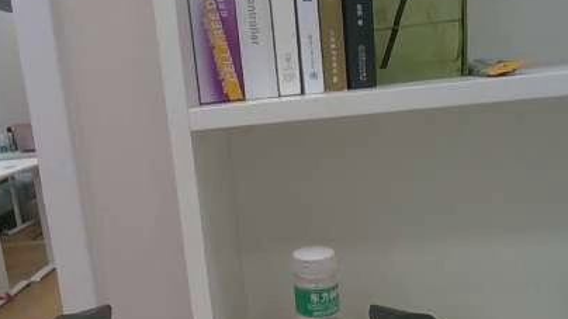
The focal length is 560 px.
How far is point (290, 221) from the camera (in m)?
0.719
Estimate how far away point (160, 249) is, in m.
0.763
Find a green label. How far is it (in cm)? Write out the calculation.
Location: (318, 301)
Endpoints: (296, 302), (338, 301)
Span in the image = √((338 - 296)² + (302 - 301)²) = 42 px
True span ≈ 3.8 cm
Depth = focal length × true span / span in the image = 560 × 3.8 / 42 = 50.7 cm
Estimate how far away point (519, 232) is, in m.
0.679
